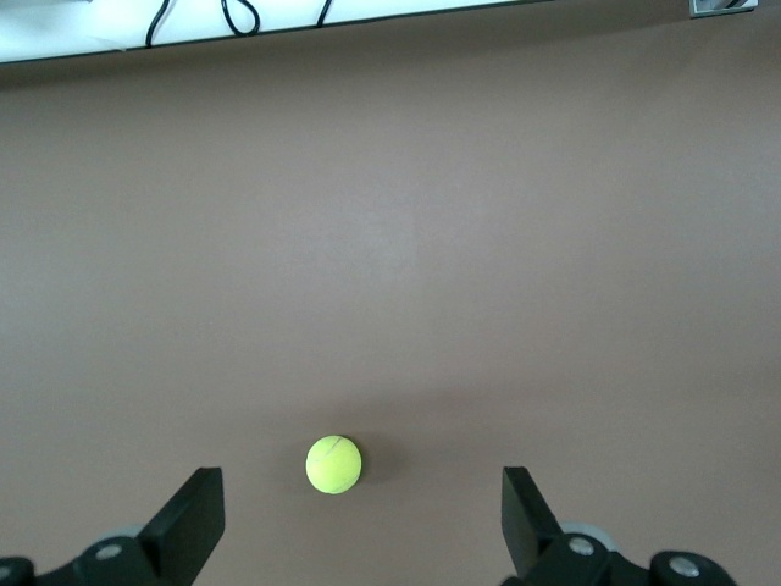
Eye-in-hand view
Question: Teleop check — nudging the hand 81 cm forward, would it still be short of the tennis ball at (334, 457)? Reply YES or NO.
Answer: NO

Question: Do I correct left or right to get aligned with the tennis ball at (334, 457)?
Answer: Left

